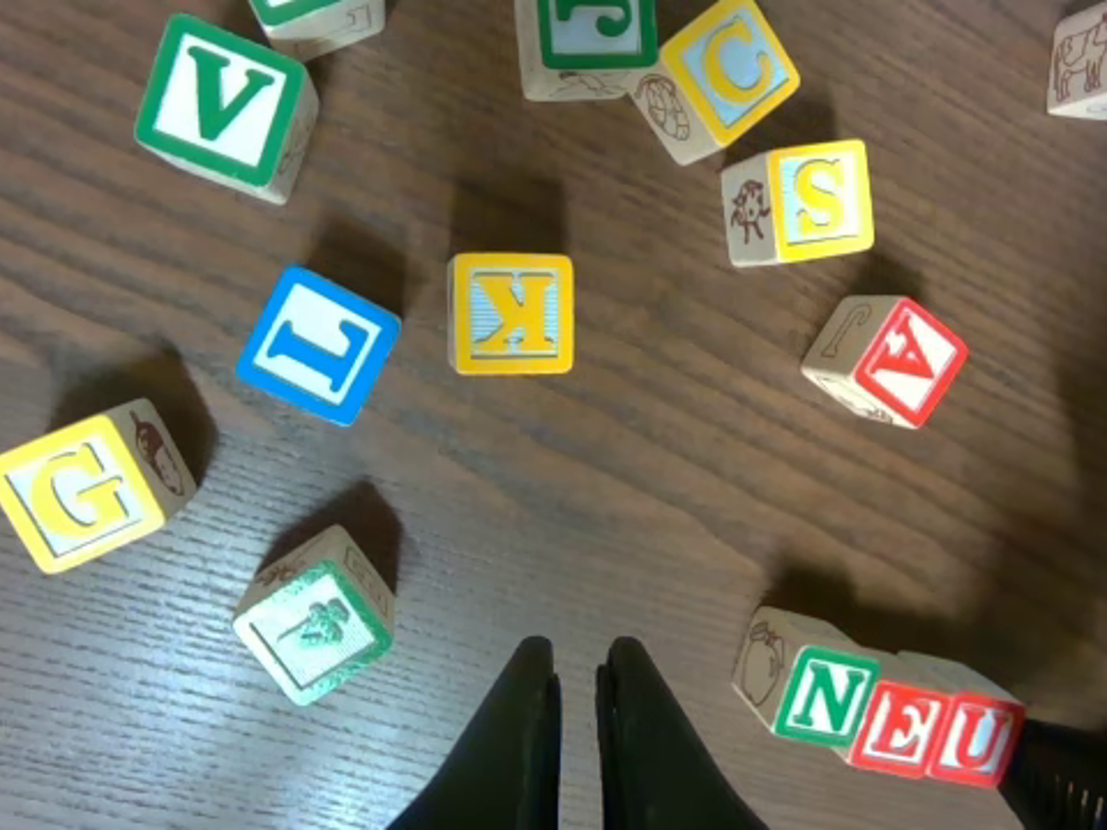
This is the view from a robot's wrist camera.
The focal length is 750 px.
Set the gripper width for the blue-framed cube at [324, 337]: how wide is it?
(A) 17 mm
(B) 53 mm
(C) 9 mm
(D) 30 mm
D
